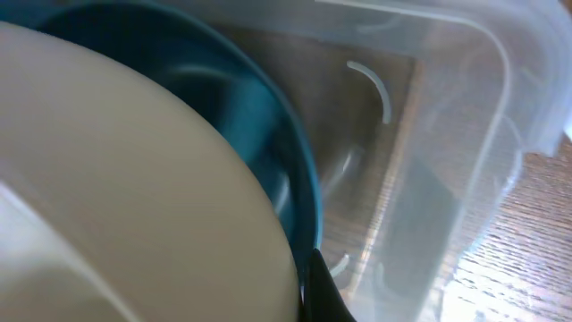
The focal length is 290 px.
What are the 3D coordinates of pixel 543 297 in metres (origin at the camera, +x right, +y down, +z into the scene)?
(0.150, 0.079, 0.166)

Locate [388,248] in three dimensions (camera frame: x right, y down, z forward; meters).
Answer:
(0.067, 0.056, 0.183)

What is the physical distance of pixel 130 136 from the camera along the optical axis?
0.200ft

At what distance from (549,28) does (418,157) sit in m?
0.079

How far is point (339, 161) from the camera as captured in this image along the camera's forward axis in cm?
17.4

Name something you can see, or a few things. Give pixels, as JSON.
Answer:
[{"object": "blue bowl", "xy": [269, 134]}]

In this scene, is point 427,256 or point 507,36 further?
point 427,256

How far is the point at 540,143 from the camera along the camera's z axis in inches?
5.64

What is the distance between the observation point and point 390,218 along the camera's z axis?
177mm

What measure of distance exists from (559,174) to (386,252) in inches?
3.87

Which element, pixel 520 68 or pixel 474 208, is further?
pixel 474 208

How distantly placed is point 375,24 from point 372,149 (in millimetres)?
66

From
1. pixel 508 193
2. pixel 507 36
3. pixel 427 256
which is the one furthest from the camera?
pixel 427 256

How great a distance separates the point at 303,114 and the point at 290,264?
0.108 meters

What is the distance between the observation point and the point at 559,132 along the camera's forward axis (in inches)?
5.50

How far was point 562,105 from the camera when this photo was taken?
0.136m

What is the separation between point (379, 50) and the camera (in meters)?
0.150

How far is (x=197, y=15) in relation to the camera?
0.554 ft
